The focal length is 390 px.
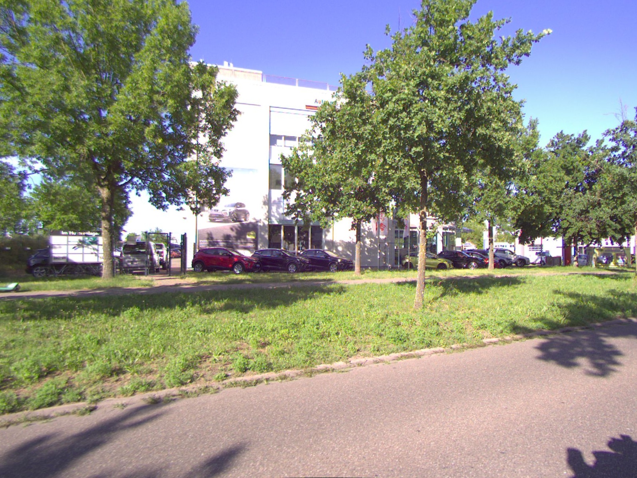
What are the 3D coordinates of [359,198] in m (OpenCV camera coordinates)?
(2.17, -2.07, 20.81)

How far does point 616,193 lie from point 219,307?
16495 millimetres

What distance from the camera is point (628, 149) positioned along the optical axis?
15.6 metres

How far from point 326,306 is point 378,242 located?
23.2 metres

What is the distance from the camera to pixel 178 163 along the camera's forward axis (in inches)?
605

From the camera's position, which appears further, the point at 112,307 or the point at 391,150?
the point at 112,307

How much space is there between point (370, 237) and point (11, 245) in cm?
2428

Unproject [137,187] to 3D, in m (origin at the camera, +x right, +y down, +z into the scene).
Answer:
(-8.74, -2.40, 19.25)

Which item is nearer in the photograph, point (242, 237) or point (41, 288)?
point (41, 288)

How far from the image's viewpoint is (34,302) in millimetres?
9597

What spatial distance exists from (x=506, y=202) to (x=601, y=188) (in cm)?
1014

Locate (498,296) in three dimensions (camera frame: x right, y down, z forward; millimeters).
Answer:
(5237, 1605, 11240)

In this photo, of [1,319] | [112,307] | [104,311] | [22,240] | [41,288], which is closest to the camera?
[1,319]

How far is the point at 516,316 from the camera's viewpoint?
8.29 m

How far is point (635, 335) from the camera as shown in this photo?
7078 millimetres

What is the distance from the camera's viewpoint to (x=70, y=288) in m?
12.7

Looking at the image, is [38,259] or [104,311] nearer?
[104,311]

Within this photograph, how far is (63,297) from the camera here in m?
10.1

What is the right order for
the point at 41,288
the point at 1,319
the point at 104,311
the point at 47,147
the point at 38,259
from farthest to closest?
the point at 38,259, the point at 41,288, the point at 47,147, the point at 104,311, the point at 1,319

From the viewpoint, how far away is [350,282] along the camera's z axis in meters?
15.1

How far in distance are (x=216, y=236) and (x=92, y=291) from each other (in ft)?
53.2

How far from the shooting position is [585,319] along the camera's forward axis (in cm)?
862

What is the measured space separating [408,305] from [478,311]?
2.09 metres
